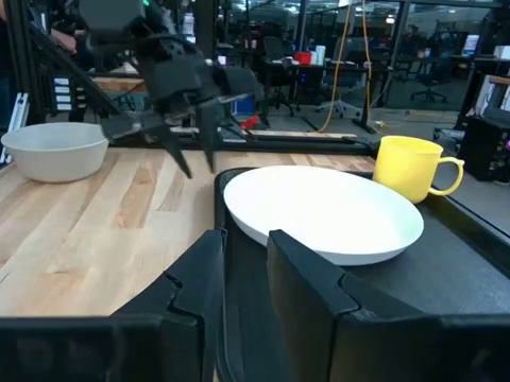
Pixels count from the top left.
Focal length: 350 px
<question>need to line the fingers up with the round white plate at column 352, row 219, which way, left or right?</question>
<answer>Right</answer>
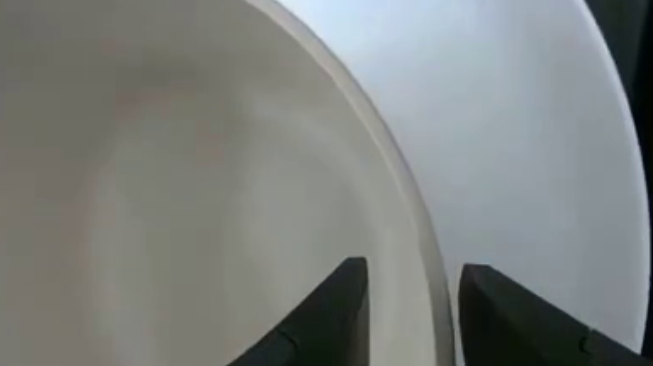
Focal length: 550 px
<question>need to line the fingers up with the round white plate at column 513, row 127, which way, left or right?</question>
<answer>Right</answer>
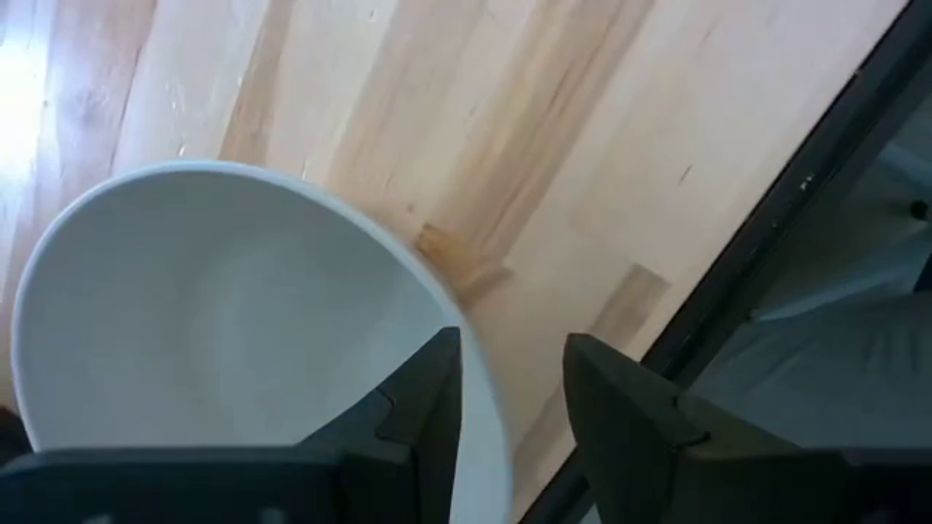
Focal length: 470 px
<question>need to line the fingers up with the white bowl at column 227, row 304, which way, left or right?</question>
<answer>Left</answer>
